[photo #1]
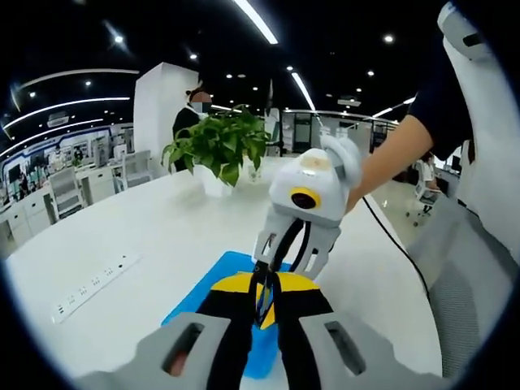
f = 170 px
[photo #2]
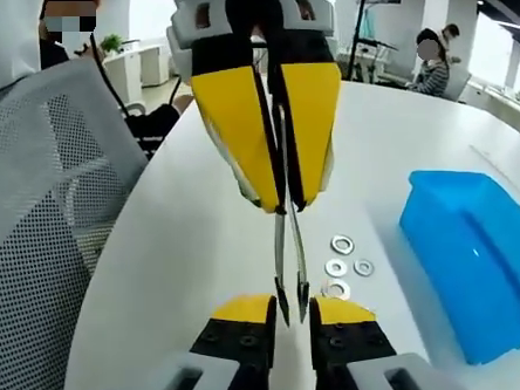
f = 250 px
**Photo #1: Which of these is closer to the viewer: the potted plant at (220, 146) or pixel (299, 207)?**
pixel (299, 207)

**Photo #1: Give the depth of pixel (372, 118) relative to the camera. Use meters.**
4.78 m

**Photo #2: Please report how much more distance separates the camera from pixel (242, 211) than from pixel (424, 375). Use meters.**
0.18 m

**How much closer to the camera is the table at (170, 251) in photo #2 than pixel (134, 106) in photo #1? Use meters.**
2.33 m

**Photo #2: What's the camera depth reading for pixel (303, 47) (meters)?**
0.08 m

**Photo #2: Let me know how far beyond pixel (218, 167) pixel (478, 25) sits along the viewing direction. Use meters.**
2.18 m

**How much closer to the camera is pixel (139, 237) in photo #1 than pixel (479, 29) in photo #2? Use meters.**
2.15 m

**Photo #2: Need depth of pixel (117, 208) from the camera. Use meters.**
0.25 m

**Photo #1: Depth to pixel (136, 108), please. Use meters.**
2.51 m

